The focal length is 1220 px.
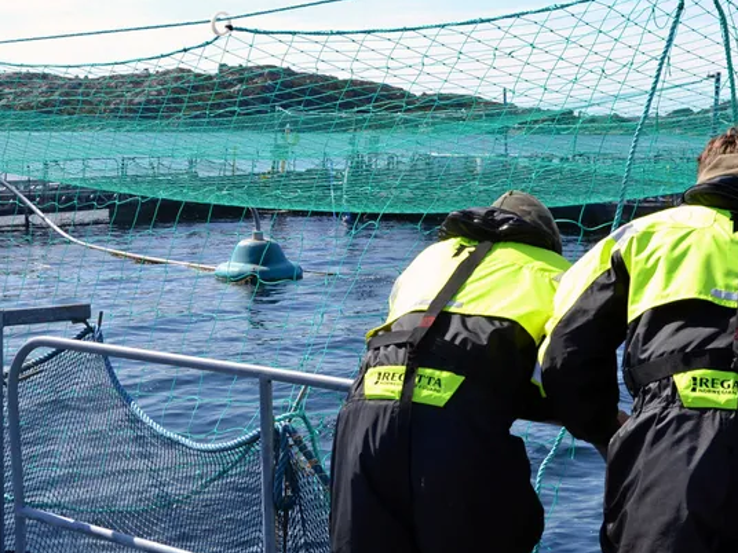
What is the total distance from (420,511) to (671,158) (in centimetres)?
959

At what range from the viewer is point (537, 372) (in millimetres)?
3251

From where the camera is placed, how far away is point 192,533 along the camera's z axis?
4.51 meters

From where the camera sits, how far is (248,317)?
2178 cm

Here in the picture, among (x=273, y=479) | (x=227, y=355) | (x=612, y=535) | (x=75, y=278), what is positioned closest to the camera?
(x=612, y=535)

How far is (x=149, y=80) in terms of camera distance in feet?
36.6

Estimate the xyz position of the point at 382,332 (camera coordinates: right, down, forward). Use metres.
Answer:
(0.04, 0.16, 3.46)

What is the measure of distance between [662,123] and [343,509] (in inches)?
295

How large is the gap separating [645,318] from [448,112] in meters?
7.13

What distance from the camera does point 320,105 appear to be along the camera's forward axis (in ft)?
32.9

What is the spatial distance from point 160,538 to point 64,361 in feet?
2.74

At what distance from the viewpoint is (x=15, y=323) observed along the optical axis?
4.61m

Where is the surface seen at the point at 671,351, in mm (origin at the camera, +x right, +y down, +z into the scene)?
(698, 174, 2807)

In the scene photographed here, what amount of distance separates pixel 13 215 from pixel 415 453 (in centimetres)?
3374

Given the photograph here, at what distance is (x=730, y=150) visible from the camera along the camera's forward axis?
326 cm

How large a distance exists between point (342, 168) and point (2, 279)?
17.1m

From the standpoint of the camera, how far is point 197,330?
22236 millimetres

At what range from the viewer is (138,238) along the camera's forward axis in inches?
1368

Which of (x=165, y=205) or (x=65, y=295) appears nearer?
(x=65, y=295)

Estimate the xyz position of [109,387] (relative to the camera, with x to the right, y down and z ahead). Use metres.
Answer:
(-1.10, 0.47, 5.24)

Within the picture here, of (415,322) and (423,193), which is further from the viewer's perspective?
(423,193)

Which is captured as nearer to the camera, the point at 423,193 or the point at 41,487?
the point at 41,487

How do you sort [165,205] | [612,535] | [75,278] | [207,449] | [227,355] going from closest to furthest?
[612,535] → [207,449] → [227,355] → [75,278] → [165,205]
